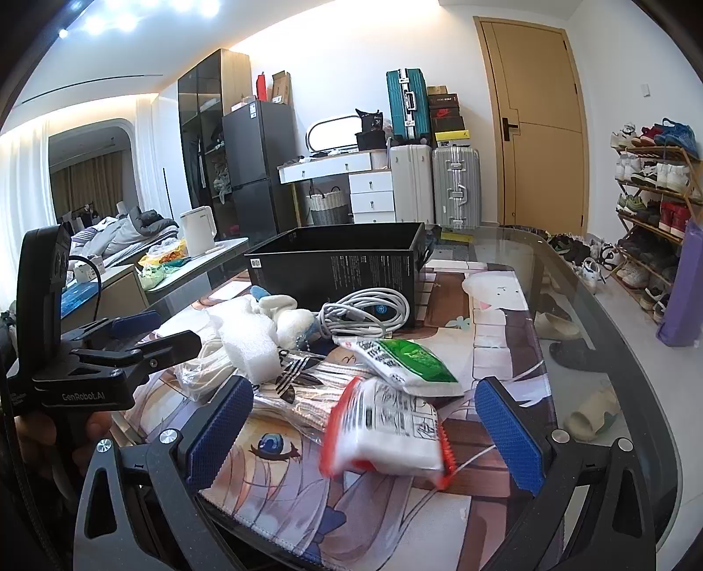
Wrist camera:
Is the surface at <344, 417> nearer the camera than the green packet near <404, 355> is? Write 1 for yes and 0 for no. 1
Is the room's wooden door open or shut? The wooden door is shut.
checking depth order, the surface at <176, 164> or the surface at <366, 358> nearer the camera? The surface at <366, 358>
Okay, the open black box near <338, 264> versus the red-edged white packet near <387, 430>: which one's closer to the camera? The red-edged white packet
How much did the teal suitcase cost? The photo doesn't show its price, so I can't tell.
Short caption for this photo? Gripper over a cluttered table
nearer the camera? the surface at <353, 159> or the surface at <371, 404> The surface at <371, 404>
